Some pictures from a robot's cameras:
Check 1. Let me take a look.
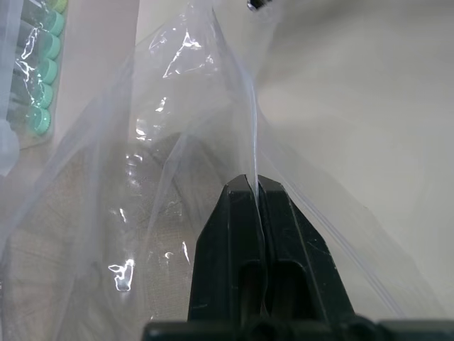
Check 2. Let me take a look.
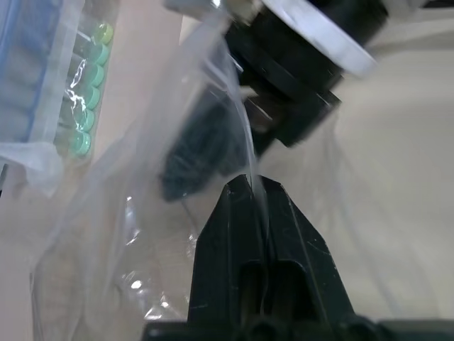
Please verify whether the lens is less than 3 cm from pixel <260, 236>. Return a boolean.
false
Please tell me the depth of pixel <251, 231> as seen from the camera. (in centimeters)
6.8
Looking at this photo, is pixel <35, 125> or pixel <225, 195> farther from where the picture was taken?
pixel <35, 125>
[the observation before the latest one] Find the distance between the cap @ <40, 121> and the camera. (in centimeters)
34.5
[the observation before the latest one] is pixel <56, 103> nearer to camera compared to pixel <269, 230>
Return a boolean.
false
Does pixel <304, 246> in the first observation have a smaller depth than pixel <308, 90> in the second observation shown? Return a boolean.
true
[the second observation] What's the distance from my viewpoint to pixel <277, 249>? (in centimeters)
6.4
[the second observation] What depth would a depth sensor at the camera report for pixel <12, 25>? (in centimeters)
32.0
